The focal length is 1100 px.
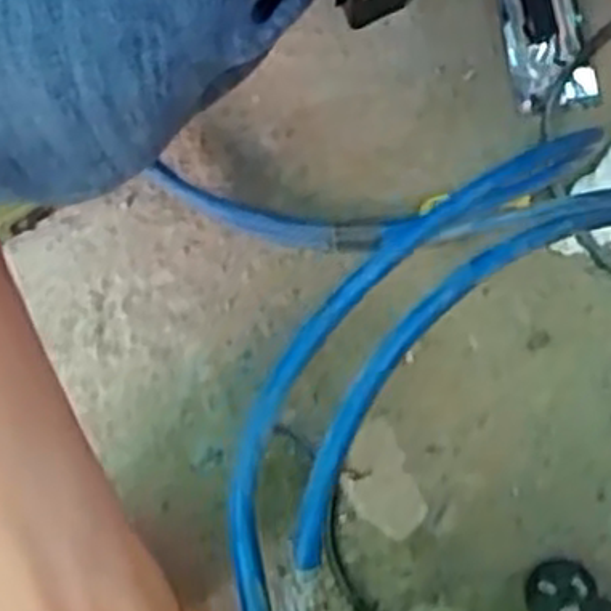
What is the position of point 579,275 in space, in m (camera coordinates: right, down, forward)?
(0.152, -0.017, 0.608)

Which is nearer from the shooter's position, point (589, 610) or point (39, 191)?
point (39, 191)

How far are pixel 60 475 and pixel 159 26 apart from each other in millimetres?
193

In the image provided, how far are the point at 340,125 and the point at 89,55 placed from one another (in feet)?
1.363

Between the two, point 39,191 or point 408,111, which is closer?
point 39,191

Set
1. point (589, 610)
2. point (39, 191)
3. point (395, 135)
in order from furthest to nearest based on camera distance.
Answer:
1. point (395, 135)
2. point (589, 610)
3. point (39, 191)

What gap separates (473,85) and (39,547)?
0.385 m

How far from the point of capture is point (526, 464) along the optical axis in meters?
0.594

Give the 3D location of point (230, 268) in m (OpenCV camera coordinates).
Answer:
(-0.041, -0.020, 0.607)

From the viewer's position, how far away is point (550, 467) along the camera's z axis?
59.4 centimetres

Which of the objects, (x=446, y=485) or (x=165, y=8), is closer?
(x=165, y=8)

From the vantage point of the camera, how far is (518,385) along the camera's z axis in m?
0.604

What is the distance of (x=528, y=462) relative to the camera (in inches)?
23.40

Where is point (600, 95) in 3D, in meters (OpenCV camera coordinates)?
(0.169, -0.120, 0.619)

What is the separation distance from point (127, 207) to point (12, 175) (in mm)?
362

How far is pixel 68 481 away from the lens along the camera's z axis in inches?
14.42

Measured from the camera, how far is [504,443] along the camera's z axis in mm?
599

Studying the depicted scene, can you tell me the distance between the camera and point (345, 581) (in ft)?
1.911

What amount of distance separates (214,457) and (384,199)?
6.58 inches

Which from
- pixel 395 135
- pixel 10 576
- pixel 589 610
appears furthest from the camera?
pixel 395 135

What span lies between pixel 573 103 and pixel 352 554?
278 mm

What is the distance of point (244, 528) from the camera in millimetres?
369

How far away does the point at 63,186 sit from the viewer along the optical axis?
26.4 cm
